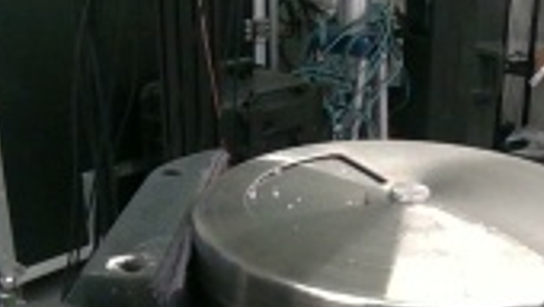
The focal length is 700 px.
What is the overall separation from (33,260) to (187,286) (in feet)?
6.449

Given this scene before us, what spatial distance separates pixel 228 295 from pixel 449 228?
26mm

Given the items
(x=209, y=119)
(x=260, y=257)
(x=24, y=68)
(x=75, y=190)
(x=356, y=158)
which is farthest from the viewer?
(x=75, y=190)

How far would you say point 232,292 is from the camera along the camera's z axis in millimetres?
73

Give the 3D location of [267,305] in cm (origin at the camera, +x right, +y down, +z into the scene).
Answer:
(0.0, 1.5, 7.0)

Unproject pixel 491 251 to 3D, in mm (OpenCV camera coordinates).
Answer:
(24, 10, 73)

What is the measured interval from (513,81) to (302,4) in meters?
1.132

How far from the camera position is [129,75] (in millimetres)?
1997

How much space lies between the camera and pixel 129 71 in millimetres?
1996

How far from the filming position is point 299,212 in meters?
0.082

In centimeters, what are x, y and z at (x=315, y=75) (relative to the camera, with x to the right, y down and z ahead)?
(13.8, -24.2, 216.0)

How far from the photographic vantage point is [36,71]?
1811mm

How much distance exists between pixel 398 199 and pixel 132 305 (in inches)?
1.34

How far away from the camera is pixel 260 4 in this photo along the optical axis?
2367 mm

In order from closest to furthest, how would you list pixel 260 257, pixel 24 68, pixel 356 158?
pixel 260 257
pixel 356 158
pixel 24 68

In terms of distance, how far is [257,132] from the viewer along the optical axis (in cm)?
186.5

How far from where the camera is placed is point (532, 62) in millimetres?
2893

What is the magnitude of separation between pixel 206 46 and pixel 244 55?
1142 mm

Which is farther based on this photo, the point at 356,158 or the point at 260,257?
the point at 356,158

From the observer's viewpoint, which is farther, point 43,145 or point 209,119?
point 43,145

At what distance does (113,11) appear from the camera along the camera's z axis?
1922 millimetres

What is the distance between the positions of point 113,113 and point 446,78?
1030 mm
